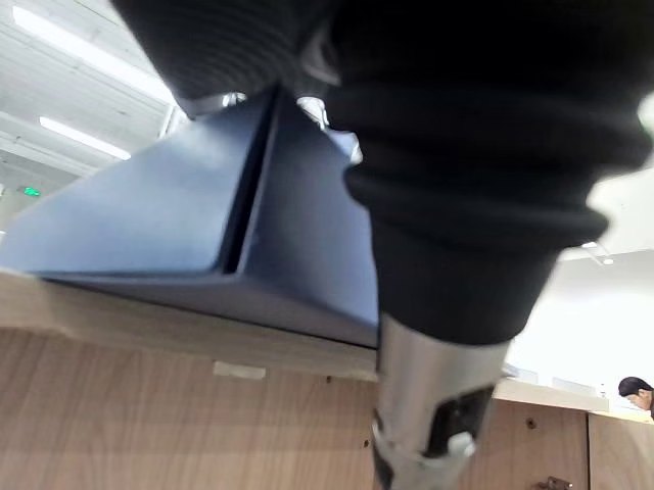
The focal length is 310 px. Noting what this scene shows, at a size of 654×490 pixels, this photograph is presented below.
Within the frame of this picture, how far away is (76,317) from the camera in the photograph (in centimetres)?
7.8

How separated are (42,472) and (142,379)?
1.31 inches

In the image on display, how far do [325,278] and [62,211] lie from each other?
0.113 meters

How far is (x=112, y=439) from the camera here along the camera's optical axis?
9.7 centimetres

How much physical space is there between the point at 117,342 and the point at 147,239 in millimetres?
28

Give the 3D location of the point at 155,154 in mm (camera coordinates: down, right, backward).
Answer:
(-31, -57, -98)

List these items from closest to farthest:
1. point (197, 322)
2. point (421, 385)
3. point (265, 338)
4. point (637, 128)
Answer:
point (637, 128) < point (421, 385) < point (197, 322) < point (265, 338)

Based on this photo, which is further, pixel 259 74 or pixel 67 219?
pixel 67 219

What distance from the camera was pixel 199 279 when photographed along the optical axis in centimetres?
6.4

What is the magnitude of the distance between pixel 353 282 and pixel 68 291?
0.256 ft

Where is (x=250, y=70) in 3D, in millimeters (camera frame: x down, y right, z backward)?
(-40, -19, -68)

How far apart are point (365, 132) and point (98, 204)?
9.9 cm

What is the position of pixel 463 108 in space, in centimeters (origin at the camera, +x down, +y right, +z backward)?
(-2.0, 1.8, -4.3)

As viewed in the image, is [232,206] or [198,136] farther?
[198,136]

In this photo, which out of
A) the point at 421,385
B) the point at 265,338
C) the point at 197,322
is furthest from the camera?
the point at 265,338

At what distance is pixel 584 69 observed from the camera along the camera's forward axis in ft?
0.135

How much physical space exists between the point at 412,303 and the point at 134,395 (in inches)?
3.84

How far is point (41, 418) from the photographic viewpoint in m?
0.087

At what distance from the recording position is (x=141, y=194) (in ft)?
0.299

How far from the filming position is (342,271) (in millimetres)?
86

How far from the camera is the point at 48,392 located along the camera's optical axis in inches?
3.47

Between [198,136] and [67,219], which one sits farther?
[67,219]

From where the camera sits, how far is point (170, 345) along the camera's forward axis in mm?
89
